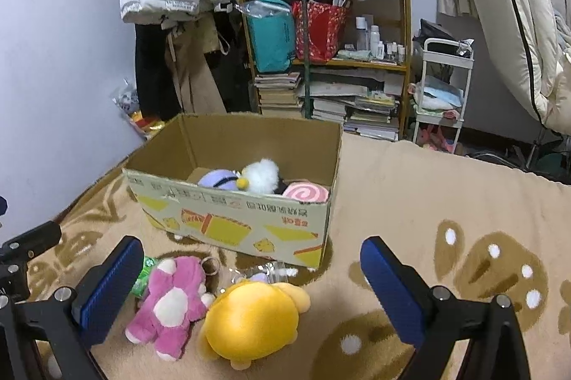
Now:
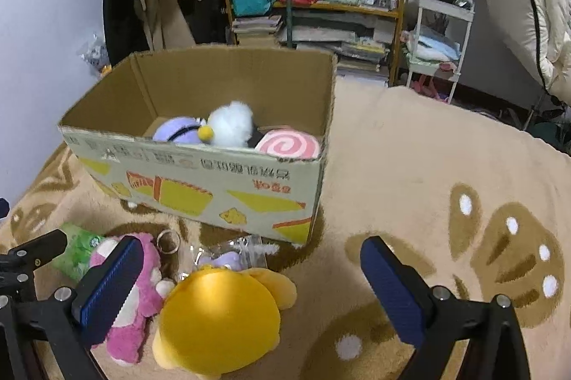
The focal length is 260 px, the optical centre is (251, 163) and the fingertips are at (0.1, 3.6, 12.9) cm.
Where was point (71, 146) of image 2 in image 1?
[131, 185]
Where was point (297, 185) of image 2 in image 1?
[312, 220]
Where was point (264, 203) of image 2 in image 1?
[289, 234]
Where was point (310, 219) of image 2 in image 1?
[321, 246]
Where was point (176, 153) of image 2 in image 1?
[228, 196]
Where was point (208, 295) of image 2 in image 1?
[241, 299]
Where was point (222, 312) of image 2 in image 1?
[254, 311]
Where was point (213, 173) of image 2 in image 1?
[254, 211]
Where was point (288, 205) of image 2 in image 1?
[306, 235]
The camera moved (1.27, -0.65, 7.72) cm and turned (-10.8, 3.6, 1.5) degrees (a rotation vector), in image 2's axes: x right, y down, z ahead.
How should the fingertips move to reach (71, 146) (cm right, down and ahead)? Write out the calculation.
In image 1: (131, 185)
Lens distortion: too large to triangulate
Depth ≈ 21.4 cm
Right of the camera ≈ -18.1 cm
Down from the camera ≈ -1.7 cm
From the fingertips = (right, down, depth) - fingertips = (-18.1, -1.7, 21.4) - (0.1, 3.6, 12.9) = (-18.2, -5.3, 8.5) cm
Between the fingers? no
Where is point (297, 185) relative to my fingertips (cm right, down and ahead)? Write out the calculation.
In image 1: (312, 220)
Lens distortion: too large to triangulate
Depth ≈ 15.8 cm
Right of the camera = (x - centre x) * depth / focal length = (297 - 251) * 15.8 / 260 = 2.8 cm
Down from the camera = (y - centre y) * depth / focal length = (185 - 163) * 15.8 / 260 = 1.3 cm
From the fingertips = (right, down, depth) - fingertips = (2.8, 1.3, 15.8) - (0.1, 3.6, 12.9) = (2.7, -2.3, 2.9) cm
Between the fingers? no
